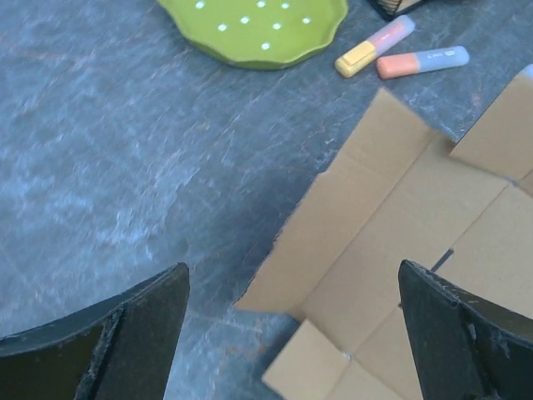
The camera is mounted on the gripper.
- Looking at the gripper, is the paper box at pixel <508, 203> off to its left or its right?
- Right
- Work out how far left or right the marker at pixel <401, 27> is from the claw.
- 11.9 cm to the right
- How far forward, along the gripper's axis, is the paper box at pixel <508, 203> from the tips of the jaws?
- About 8.1 cm
- How far is the marker at pixel <401, 27> beyond where the jaws currently end, along the gripper axis?
- About 35.3 cm
